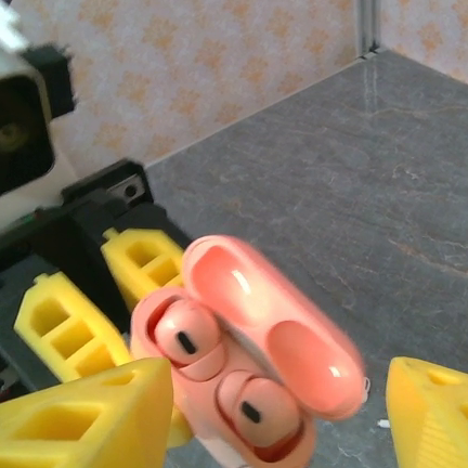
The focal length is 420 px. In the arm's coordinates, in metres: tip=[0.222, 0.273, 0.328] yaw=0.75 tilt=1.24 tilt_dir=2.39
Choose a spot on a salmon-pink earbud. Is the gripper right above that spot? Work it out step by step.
Salmon-pink earbud: at (186, 332)
Where the gripper would land: (292, 404)
Gap right in the image: about -0.023 m
Gap up in the image: about 0.013 m
Image right, in the arm's axes = (cos(yaw), sin(yaw)) = (cos(0.75), sin(0.75)) = (0.732, 0.682)
Image up, in the arm's axes = (-sin(yaw), cos(yaw)) = (-0.682, 0.732)
Move = gap right * image right + gap up * image up = -0.023 * (0.732, 0.682) + 0.013 * (-0.682, 0.732) = (-0.026, -0.006) m
Goal = tip + move = (0.222, 0.273) + (-0.026, -0.006) = (0.196, 0.267) m
Distance to move = sqrt((-0.026)^2 + (-0.006)^2) = 0.027 m
Lined up (within 0.02 m)? 0.027 >= 0.02, so no
